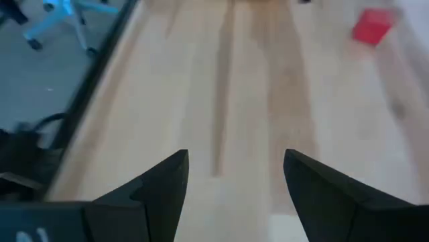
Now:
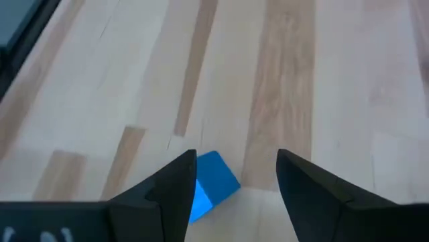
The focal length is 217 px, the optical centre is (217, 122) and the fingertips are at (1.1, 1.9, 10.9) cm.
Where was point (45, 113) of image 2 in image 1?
[105, 165]
